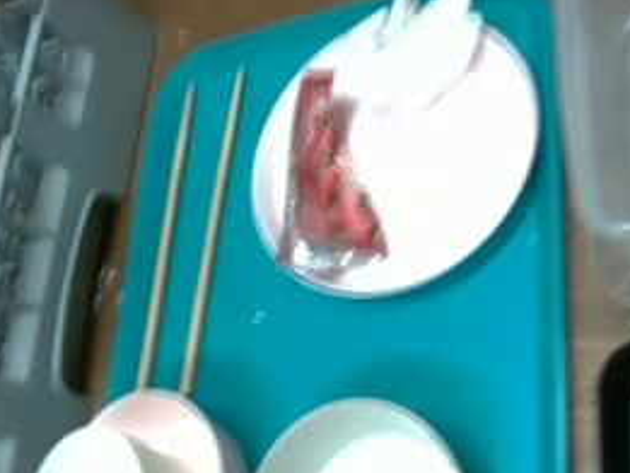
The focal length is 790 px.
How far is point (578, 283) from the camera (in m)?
0.416
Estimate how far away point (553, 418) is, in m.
0.396
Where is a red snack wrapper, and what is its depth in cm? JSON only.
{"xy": [331, 235], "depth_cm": 47.5}
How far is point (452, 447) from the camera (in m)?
0.418
